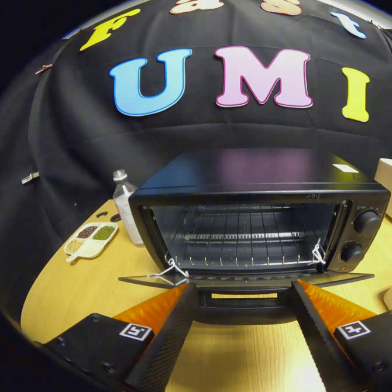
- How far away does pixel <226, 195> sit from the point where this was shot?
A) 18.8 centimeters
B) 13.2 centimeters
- A
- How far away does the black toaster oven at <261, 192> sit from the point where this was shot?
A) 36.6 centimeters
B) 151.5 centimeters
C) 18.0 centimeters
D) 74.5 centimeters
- C
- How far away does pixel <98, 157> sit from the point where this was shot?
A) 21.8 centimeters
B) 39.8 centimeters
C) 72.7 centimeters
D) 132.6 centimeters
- C
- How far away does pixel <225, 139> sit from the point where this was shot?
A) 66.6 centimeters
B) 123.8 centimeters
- A
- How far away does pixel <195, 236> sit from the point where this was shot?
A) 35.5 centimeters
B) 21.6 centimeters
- A
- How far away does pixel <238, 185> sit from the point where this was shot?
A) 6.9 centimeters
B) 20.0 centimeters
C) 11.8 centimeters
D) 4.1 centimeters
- B
